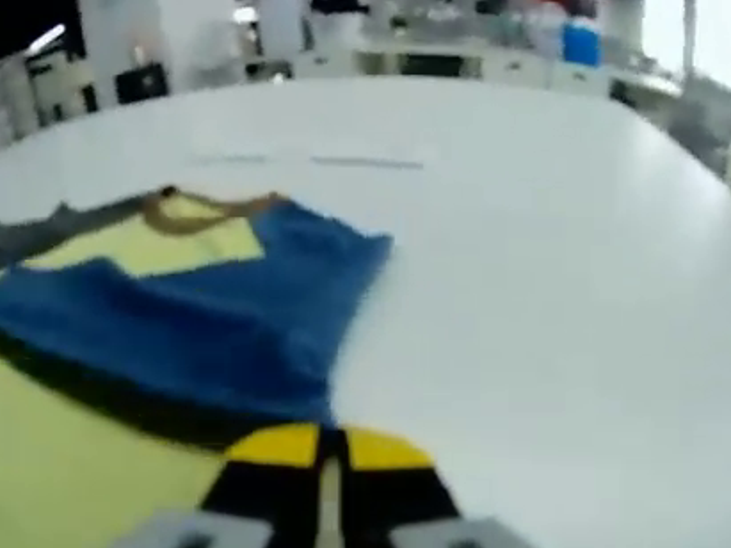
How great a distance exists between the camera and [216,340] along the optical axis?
0.166m

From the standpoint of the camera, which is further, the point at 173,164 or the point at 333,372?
the point at 173,164

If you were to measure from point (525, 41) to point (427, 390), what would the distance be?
6347mm

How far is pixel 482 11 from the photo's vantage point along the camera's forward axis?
4654 mm

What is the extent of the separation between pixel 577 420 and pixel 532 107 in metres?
0.606

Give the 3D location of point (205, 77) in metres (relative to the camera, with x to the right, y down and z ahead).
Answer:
(-1.202, -1.510, 2.389)

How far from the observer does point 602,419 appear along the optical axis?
130 millimetres

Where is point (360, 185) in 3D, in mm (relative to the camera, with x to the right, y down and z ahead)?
(-4, -76, 320)

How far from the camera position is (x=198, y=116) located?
25.24 inches

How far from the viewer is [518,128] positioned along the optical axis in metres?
0.461

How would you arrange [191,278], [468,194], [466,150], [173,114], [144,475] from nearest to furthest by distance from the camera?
[144,475] < [191,278] < [468,194] < [466,150] < [173,114]

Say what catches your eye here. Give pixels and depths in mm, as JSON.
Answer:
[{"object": "blue sleeve", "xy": [184, 308], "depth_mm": 178}]

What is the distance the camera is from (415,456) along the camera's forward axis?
0.300 feet

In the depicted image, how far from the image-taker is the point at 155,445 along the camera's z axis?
12.6cm

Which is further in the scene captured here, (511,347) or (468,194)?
(468,194)

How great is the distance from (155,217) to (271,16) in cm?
232.5

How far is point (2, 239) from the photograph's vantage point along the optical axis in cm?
26.3

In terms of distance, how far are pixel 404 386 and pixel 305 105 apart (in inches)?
22.94
